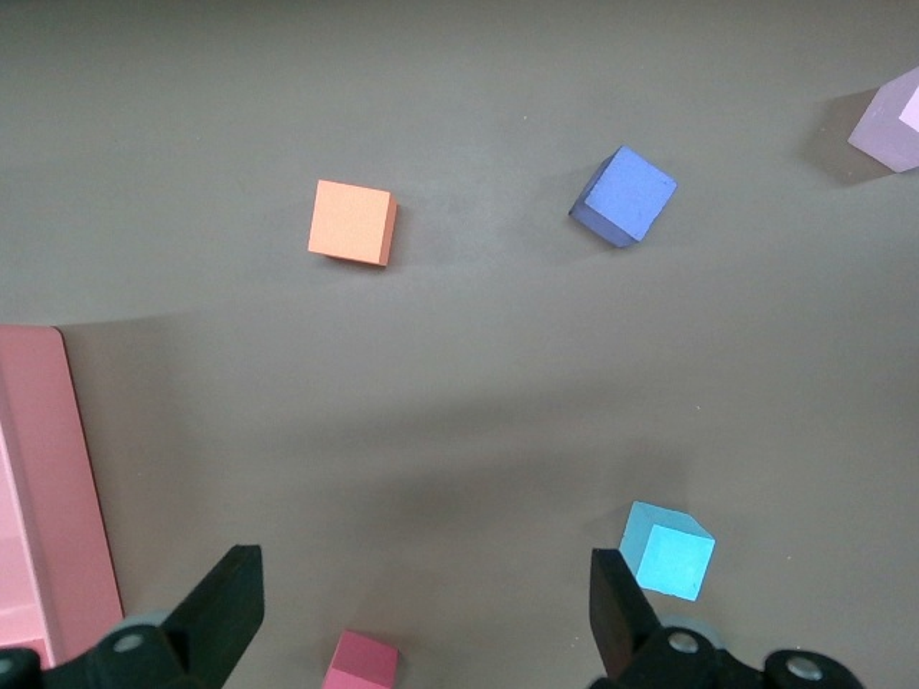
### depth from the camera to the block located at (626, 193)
Approximately 46 centimetres.

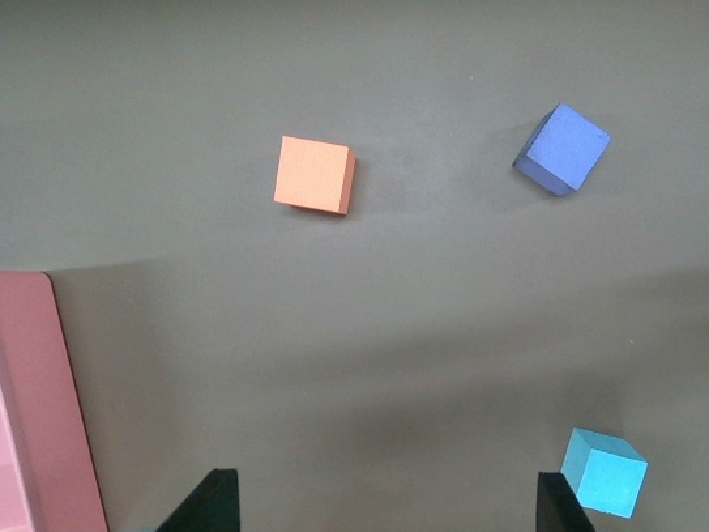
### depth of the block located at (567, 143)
Approximately 46 centimetres.

